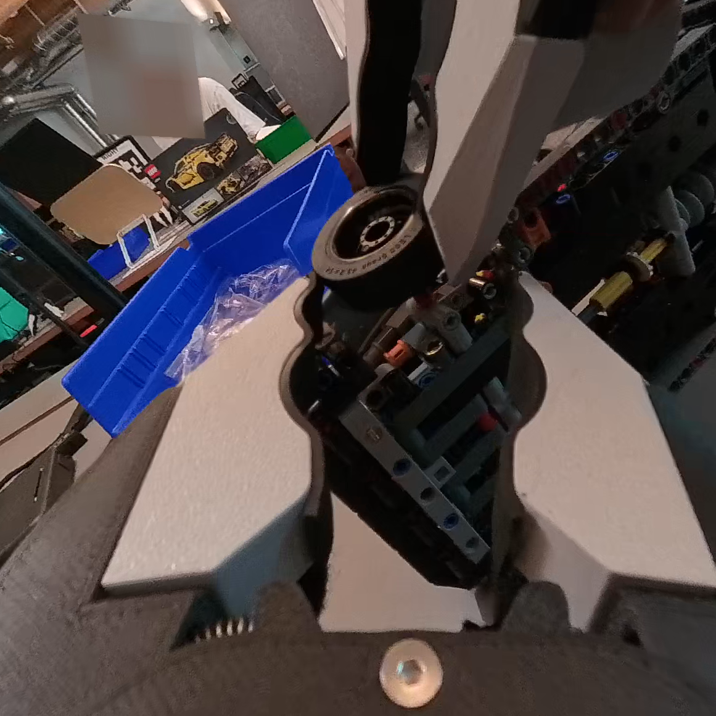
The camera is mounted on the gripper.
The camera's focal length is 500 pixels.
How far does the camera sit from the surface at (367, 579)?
About 9.1 in from the camera.
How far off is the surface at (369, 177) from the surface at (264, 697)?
They're about 5.1 in apart.
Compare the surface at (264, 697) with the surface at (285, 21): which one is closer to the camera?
The surface at (264, 697), I think.
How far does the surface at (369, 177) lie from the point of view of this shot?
5.8 in, roughly.
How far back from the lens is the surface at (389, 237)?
5.2 in, roughly.
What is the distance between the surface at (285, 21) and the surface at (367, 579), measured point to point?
15.0 in
